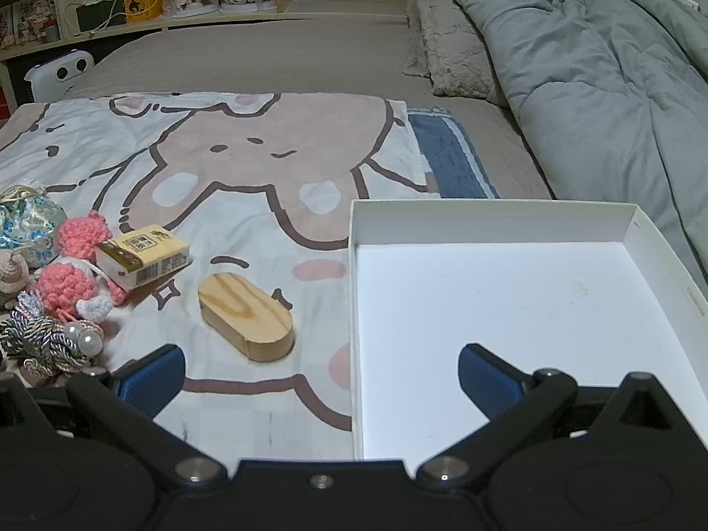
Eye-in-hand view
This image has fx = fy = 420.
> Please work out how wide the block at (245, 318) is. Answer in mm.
50mm
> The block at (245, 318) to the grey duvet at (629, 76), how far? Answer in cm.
65.0cm
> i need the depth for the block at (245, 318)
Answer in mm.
317mm
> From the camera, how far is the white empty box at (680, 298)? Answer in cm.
28.9cm
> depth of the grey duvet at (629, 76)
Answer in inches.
19.6in
